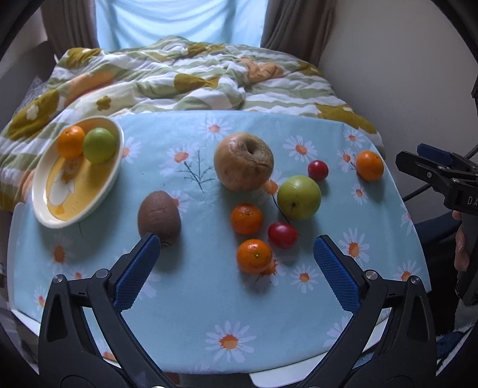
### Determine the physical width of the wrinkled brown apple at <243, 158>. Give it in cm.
Best guess: 7 cm.

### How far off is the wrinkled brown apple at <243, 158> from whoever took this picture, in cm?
It's 19 cm away.

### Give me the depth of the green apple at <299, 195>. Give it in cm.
Roughly 19 cm.

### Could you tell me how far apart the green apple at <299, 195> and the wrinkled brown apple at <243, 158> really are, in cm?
It comes to 7 cm.

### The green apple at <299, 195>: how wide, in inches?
Roughly 2 in.

